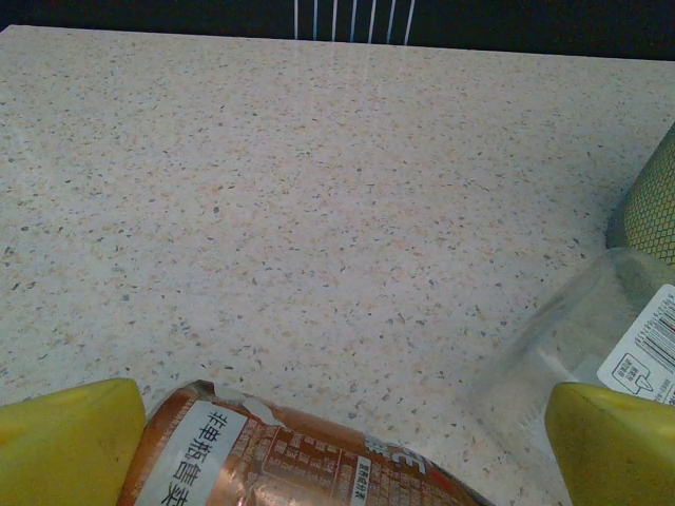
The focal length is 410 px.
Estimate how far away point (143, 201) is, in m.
0.23
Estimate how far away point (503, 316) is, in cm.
20.1
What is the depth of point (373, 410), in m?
0.17
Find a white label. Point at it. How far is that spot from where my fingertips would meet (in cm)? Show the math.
Where the fingertips would meet: pixel (342, 403), depth ≈ 9.3 cm
White label: pixel (181, 480), depth ≈ 8.9 cm
Ahead = object depth - fingertip depth = 8.9 - 9.3 = -0.4 cm
Right of the fingertips ≈ -3.5 cm
Down from the fingertips ≈ 1.6 cm
Straight-line distance = √(ahead² + right² + down²) = √((-0.4)² + (-3.5)² + 1.6²) = 3.9 cm
